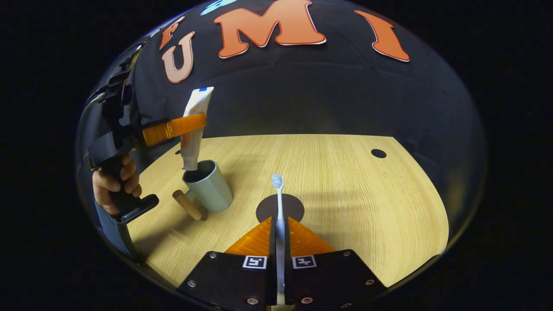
Straight-line distance, the point at (312,223) to the point at (231,147)? Use meters. Reply in plain English.
About 0.388 m.

From the point at (312,191), how far is the point at (274,256)? Use meters. Reply in plain English.
Roughly 0.210 m.

Between the point at (312,191) and the point at (312,223), which is nearer the lens? Reply in plain English.
Pretty sure it's the point at (312,223).

